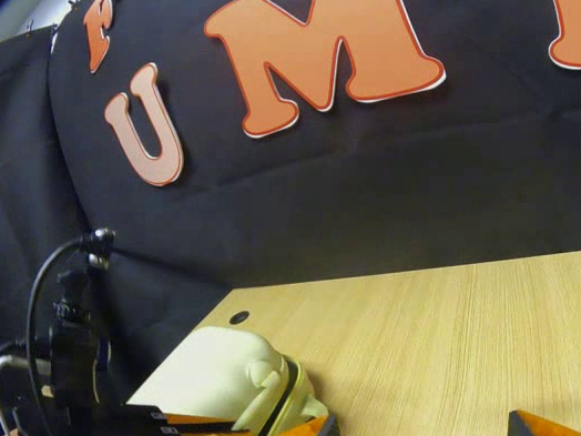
**Question:** What's the distance from my viewpoint to the surface at (492, 195)?
A. 0.50m
B. 0.13m
C. 0.25m
**Answer:** A

**Question:** State how much farther from the camera the surface at (304, 362) is than the surface at (468, 138).
A. 0.03m
B. 0.05m
C. 0.08m
**Answer:** C

**Question:** How much distance separates the camera from the surface at (159, 196)?
A. 0.81m
B. 1.55m
**Answer:** A

**Question:** The surface at (275, 261) — depth?
A. 0.78m
B. 0.16m
C. 0.36m
**Answer:** A

